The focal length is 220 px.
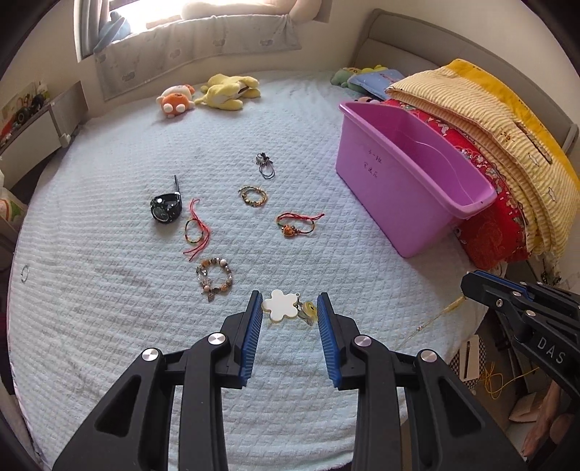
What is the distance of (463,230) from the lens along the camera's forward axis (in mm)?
434

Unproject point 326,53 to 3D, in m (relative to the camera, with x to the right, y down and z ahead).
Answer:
(0.238, -1.261, 1.073)

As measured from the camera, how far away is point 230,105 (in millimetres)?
681

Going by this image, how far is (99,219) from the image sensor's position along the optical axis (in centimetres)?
37.9

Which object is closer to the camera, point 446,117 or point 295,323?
point 295,323

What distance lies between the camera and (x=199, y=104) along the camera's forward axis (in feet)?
2.327

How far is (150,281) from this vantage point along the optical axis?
32.7 cm

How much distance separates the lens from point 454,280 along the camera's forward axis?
15.59 inches

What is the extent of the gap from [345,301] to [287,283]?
0.335 ft

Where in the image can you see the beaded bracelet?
[214, 277]

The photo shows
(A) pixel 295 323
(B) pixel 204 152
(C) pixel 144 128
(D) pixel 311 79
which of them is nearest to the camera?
(A) pixel 295 323

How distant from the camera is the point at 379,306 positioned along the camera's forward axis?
0.353m

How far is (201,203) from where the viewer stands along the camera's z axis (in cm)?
43.7

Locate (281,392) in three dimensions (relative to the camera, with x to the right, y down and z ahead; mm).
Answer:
(-12, 212, 263)

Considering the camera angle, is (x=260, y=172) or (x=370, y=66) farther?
(x=370, y=66)

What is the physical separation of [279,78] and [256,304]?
1.265 metres

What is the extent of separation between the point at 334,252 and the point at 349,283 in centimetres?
6.5

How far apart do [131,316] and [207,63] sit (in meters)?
1.232
